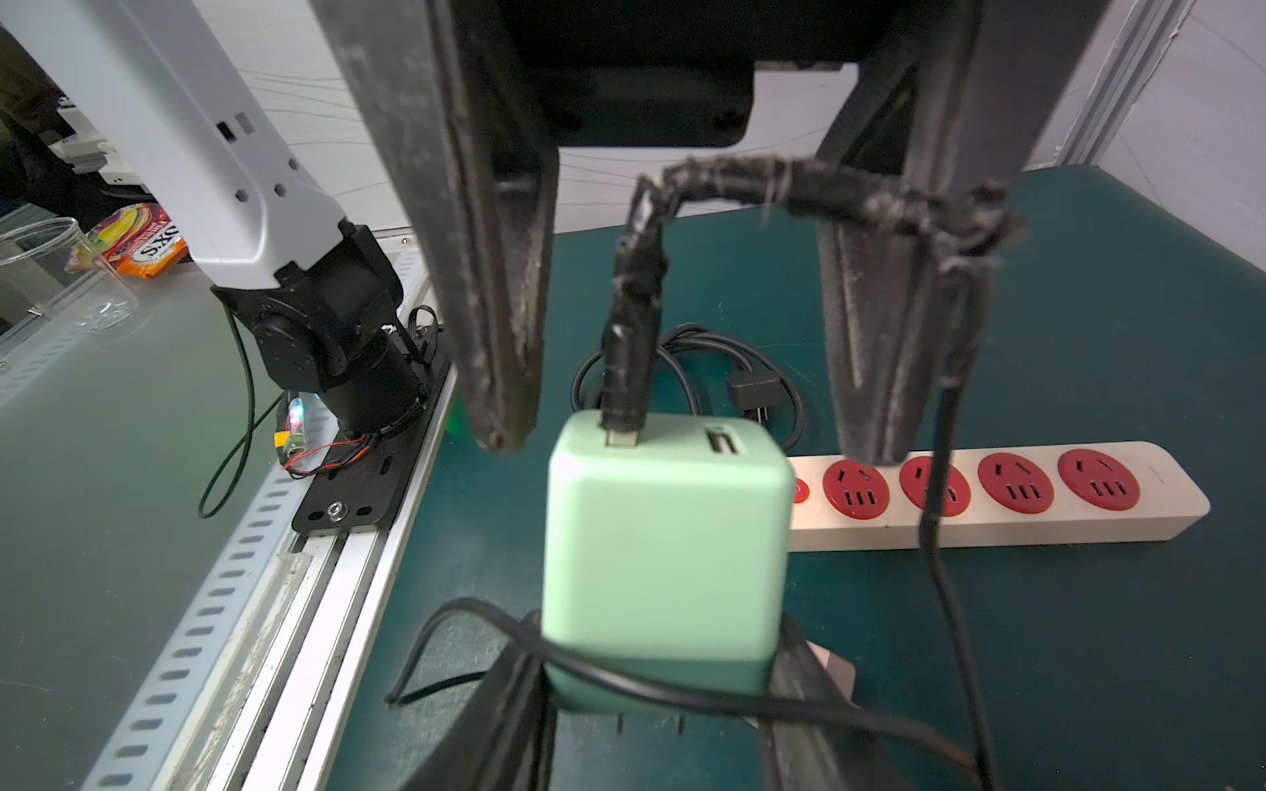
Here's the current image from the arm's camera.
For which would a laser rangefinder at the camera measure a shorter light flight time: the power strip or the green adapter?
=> the green adapter
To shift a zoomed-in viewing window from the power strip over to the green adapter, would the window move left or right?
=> left
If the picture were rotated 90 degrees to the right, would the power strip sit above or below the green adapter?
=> below
